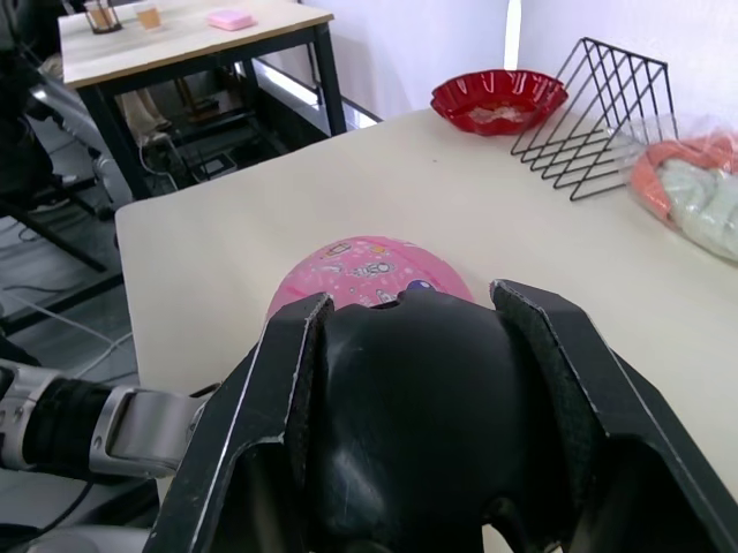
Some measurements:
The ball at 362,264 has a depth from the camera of 330 mm.
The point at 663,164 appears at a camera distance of 560 mm.
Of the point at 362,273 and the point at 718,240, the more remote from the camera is the point at 718,240.
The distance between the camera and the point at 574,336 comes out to 69 mm.
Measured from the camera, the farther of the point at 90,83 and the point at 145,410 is the point at 90,83.
